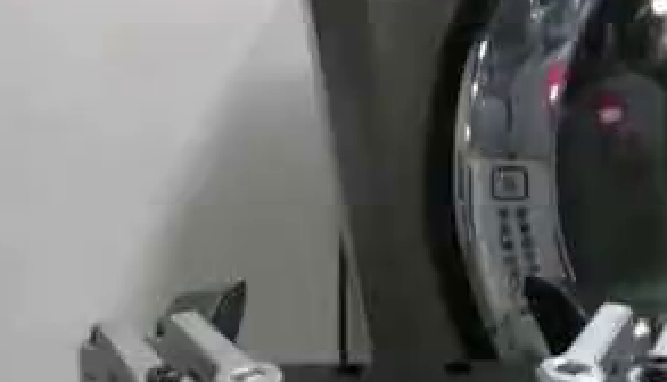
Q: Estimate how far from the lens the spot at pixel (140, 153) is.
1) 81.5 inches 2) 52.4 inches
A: 2) 52.4 inches
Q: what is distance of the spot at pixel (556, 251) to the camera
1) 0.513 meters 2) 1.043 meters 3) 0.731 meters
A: 1) 0.513 meters
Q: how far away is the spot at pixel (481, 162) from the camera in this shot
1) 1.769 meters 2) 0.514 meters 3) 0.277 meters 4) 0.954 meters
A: 2) 0.514 meters
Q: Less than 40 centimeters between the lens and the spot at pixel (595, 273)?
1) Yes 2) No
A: 2) No
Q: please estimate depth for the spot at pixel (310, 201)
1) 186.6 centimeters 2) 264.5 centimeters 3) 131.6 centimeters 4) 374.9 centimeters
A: 3) 131.6 centimeters
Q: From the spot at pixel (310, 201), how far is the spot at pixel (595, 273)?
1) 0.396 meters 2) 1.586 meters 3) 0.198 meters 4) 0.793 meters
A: 4) 0.793 meters
